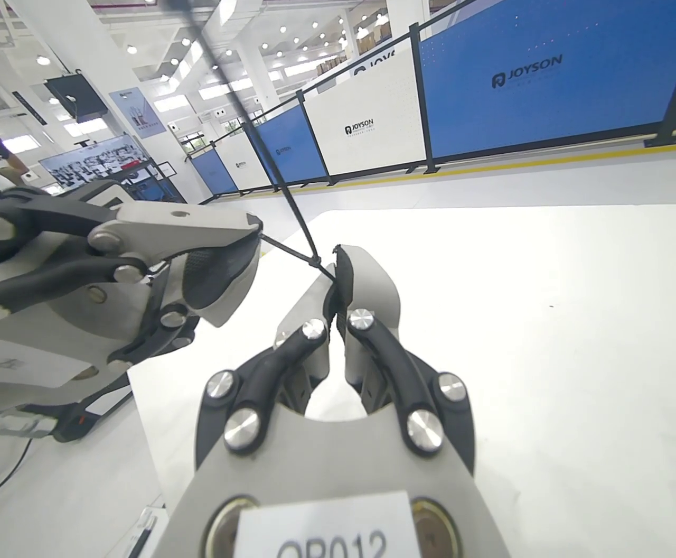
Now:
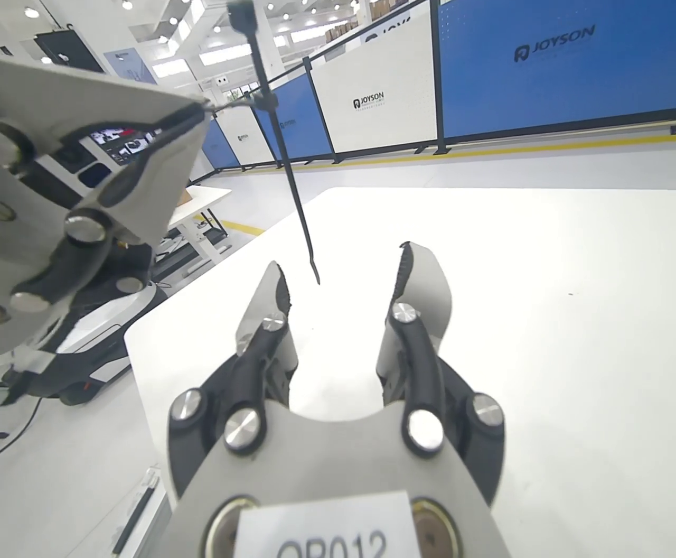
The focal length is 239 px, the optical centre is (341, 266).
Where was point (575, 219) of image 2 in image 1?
[553, 235]
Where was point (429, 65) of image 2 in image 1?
[414, 93]
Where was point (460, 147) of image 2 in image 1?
[449, 166]
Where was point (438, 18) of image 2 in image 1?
[419, 52]
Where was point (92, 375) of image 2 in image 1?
[87, 408]
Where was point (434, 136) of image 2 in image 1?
[423, 157]
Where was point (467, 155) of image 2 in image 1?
[455, 173]
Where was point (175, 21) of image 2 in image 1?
[176, 61]
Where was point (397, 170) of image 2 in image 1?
[390, 189]
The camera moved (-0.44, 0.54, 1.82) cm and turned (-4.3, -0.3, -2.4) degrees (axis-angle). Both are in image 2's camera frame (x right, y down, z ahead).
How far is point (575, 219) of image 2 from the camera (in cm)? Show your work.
Same point in image 1: (553, 235)
Lens distortion: small
Without the rotation = (553, 235) rotated by (4.3, 0.3, 2.4) degrees = (559, 225)
Shift in x = 559 - 575 = -16 px
Pixels from centre = 559 - 341 = 218 px
Depth = (focal length × move right - pixels from centre × move ahead) / shift = (239 × (-0.44) - 218 × 1.82) / (-16) = (-105.16 - 396.76) / (-16) = -501.92 / (-16) = 31.4 cm
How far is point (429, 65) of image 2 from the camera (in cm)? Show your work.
Same point in image 1: (414, 93)
Lens distortion: small
Without the rotation = (414, 93) rotated by (4.3, 0.3, 2.4) degrees = (428, 67)
Shift in y = 67 - 65 = 2 px, too small to triangulate
Estimated depth ≈ 193.4 cm
